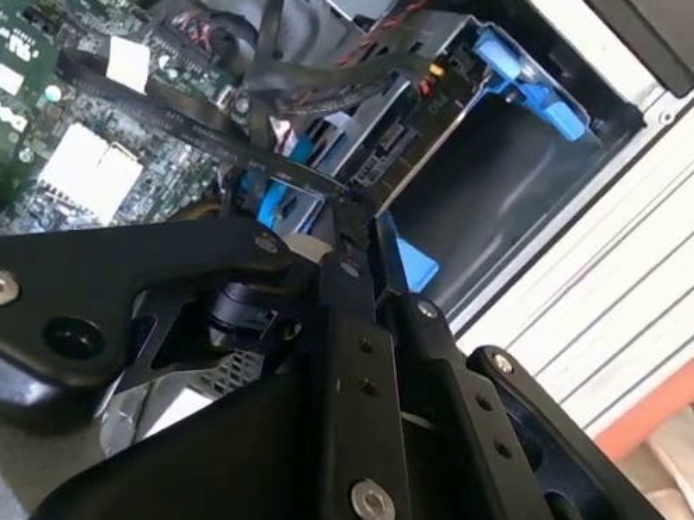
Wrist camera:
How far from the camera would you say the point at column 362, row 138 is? About 19.9 cm from the camera.
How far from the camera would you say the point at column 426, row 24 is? About 21.5 cm from the camera.
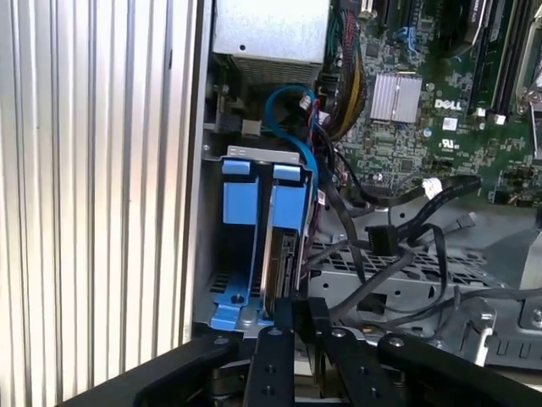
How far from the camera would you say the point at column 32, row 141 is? About 36.1 cm from the camera.
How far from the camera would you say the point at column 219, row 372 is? About 10.0 cm from the camera.
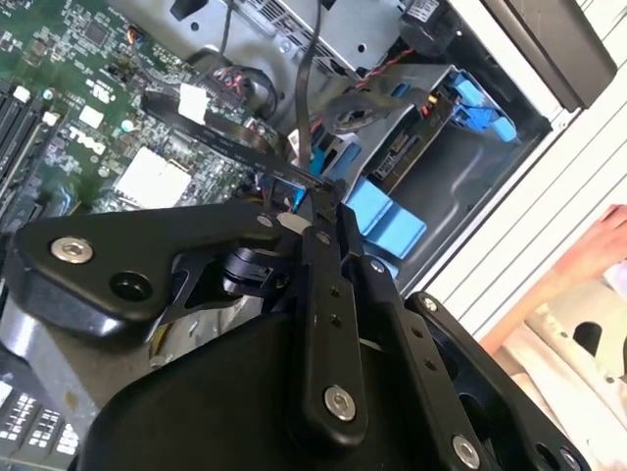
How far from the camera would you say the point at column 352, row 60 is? About 23.7 cm from the camera.
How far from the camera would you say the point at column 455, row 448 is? About 6.4 cm from the camera.
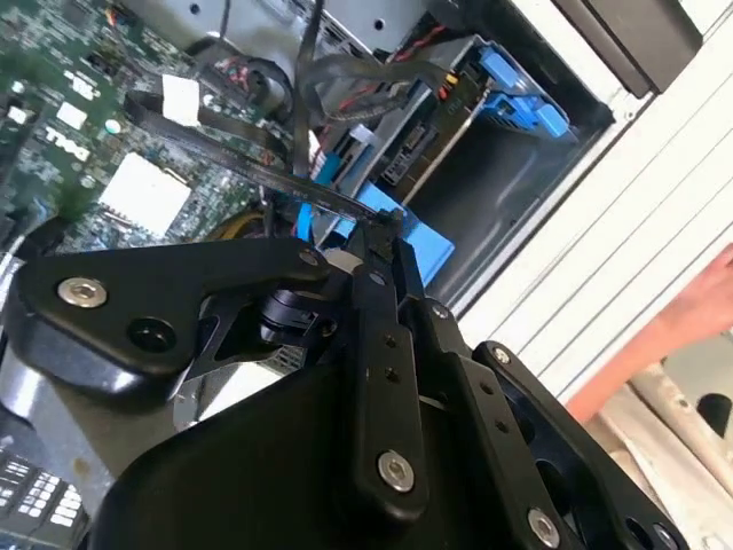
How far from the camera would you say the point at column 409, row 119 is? About 20.2 cm from the camera.
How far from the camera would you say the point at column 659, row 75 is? About 17.9 cm from the camera.
